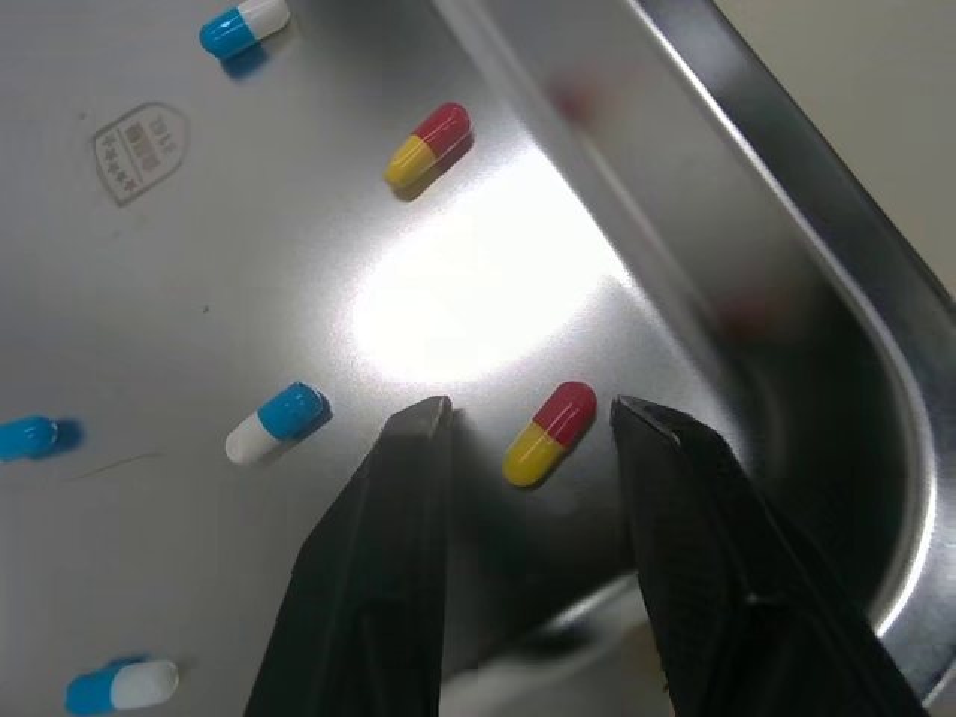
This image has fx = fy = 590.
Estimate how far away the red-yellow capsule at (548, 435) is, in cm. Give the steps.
Actual size ≈ 2.2 cm
Opposite edges: (510, 482), (589, 387)
Size in the image = √((589 - 510)² + (482 - 387)²) = 124 px
Distance = focal length × actual size / size in the image = 590 × 2.2 / 124 = 10.5 cm
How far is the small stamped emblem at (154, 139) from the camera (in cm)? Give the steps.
Actual size ≈ 2.3 cm
Opposite edges: (99, 176), (186, 119)
Size in the image = √((186 - 99)² + (176 - 119)²) = 104 px
Distance = focal length × actual size / size in the image = 590 × 2.3 / 104 = 13.0 cm
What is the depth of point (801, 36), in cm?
11.1
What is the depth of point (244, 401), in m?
0.115
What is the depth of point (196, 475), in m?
0.114
